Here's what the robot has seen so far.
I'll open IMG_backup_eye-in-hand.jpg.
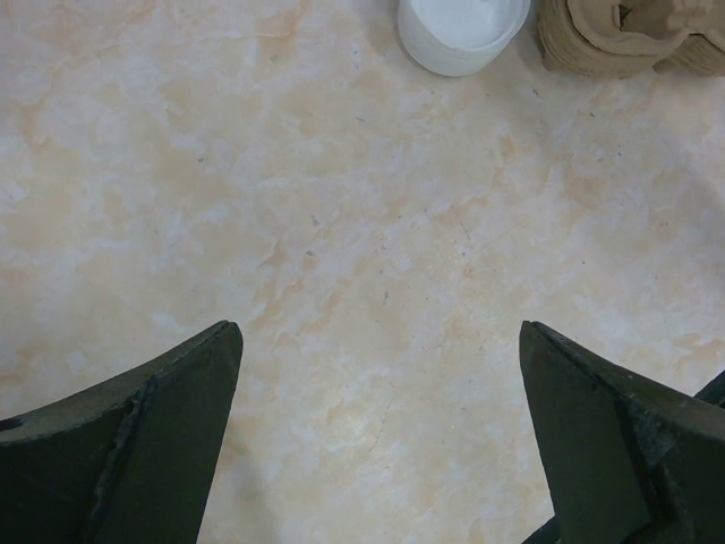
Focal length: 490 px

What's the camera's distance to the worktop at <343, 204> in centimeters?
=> 39.2 cm, roughly.
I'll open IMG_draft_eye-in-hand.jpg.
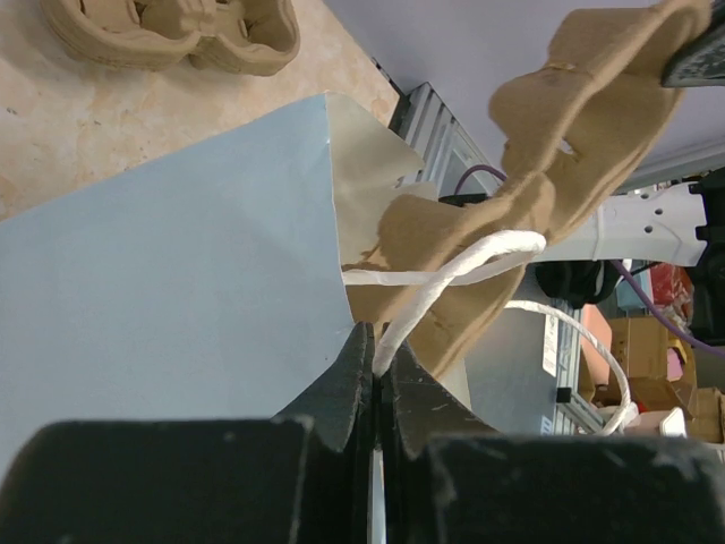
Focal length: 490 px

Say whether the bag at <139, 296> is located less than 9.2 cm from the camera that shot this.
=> No
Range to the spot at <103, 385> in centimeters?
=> 21.0 cm or so.
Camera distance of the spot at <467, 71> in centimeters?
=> About 72.5 cm from the camera.
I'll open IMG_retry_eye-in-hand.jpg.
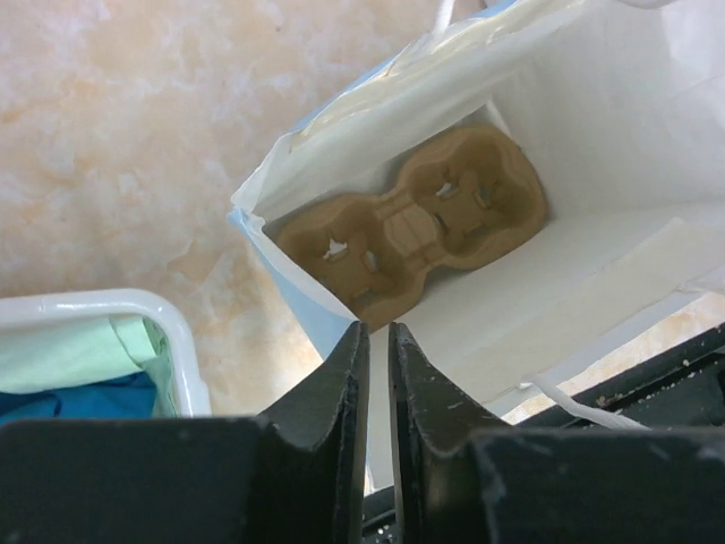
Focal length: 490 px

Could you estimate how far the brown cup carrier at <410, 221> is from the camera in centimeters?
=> It's roughly 37.1 cm from the lens.
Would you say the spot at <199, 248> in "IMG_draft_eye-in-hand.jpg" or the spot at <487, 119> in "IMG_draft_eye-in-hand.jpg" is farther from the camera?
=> The spot at <487, 119> in "IMG_draft_eye-in-hand.jpg" is farther.
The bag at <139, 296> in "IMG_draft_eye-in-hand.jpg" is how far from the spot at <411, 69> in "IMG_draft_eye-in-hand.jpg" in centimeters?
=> ~65.3 cm
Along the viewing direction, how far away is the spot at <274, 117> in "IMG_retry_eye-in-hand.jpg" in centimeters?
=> Roughly 40.3 cm.
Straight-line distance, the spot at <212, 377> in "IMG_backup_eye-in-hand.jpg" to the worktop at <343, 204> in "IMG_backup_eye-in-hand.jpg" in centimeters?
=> They're about 27.9 cm apart.
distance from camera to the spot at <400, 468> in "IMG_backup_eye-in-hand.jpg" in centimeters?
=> The camera is 38.4 cm from the spot at <400, 468> in "IMG_backup_eye-in-hand.jpg".
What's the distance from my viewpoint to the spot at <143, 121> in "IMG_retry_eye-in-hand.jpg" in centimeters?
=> It's 38.5 cm away.
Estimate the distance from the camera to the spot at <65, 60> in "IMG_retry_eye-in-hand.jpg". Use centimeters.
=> The camera is 37.4 cm from the spot at <65, 60> in "IMG_retry_eye-in-hand.jpg".
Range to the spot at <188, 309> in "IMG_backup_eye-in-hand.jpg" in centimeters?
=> About 37.1 cm.
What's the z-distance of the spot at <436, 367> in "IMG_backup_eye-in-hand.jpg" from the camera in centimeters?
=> Close to 39.4 cm.
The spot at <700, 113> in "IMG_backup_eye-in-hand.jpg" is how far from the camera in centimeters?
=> I'd say 44.2 cm.
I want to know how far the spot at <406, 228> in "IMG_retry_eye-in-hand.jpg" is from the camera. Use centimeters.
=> Estimated at 37.0 cm.
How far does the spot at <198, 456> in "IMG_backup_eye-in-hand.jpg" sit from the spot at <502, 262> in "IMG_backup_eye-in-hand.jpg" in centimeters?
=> Looks like 33.3 cm.
